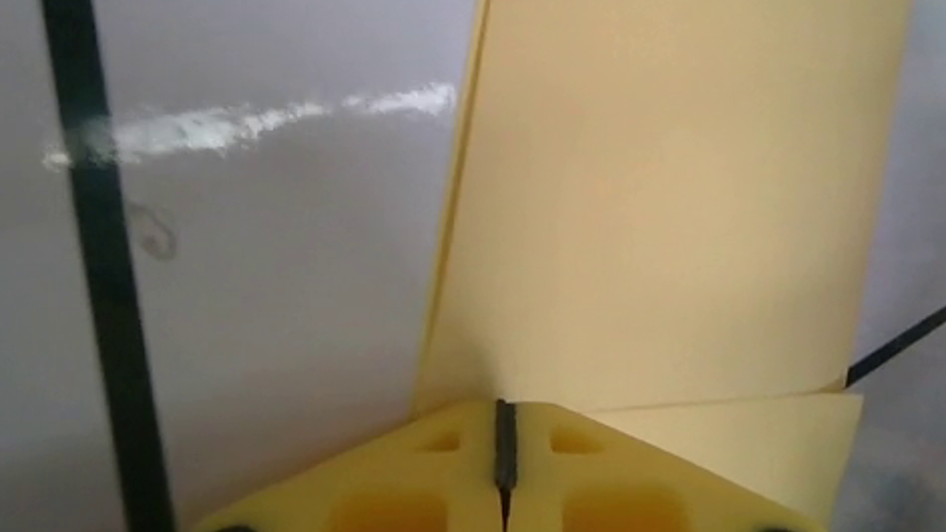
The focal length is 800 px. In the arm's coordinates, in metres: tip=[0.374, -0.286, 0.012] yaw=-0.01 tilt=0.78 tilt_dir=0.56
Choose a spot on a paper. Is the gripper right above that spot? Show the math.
Paper: at (679, 67)
Spot straight below the gripper: (491, 432)
Error right in the image ≈ 0.033 m
Error up in the image ≈ 0.044 m
Image right, in the arm's axes = (cos(yaw), sin(yaw)) = (cos(-0.01), sin(-0.01)) = (1.000, -0.010)
Image up, in the arm's axes = (-sin(yaw), cos(yaw)) = (0.010, 1.000)
Move = error right × image right + error up × image up = 0.033 × (1.000, -0.010) + 0.044 × (0.010, 1.000) = (0.033, 0.044) m
Target = tip + move = (0.374, -0.286) + (0.033, 0.044) = (0.407, -0.242) m
Distance to move = √(0.033² + 0.044²) = 0.055 m
Lined up (within 0.02 m)? 0.055 ≥ 0.02, so no
